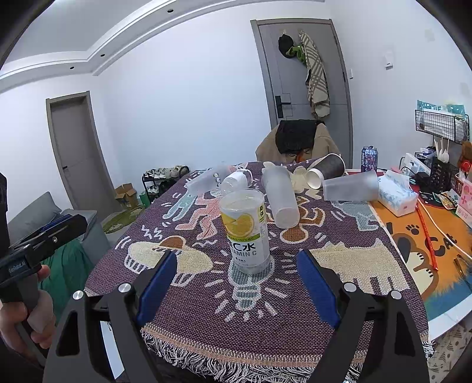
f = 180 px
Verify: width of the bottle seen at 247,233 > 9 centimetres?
No.
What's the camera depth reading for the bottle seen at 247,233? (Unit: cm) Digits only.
23.7
